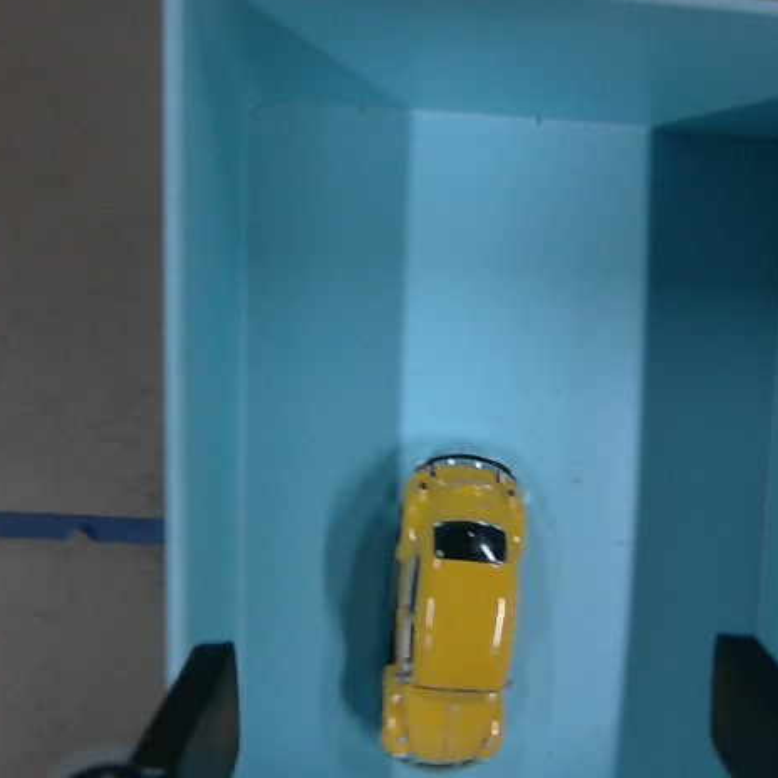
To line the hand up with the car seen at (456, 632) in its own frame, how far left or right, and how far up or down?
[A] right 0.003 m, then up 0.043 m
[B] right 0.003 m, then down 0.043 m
B
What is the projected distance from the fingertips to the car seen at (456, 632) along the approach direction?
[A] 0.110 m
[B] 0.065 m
A
